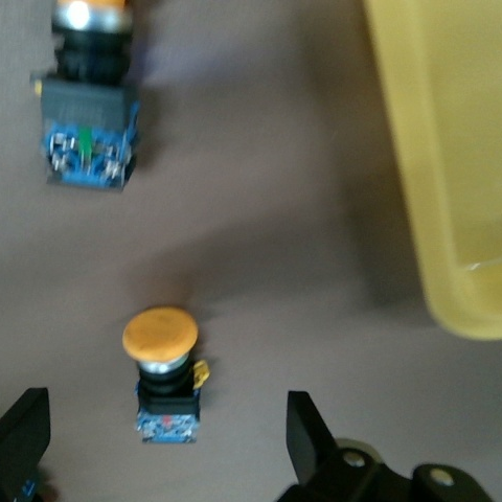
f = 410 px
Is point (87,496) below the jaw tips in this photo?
Yes.

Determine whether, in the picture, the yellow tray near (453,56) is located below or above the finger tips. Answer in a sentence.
In the picture, the yellow tray near (453,56) is above the finger tips.

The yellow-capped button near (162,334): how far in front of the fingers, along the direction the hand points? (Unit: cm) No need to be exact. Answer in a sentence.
To be level with the yellow-capped button near (162,334), the gripper must still advance 4 cm.

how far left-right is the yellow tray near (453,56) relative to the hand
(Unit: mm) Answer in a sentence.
Relative to the jaws, the side-to-side position of the yellow tray near (453,56) is 114 mm to the right.

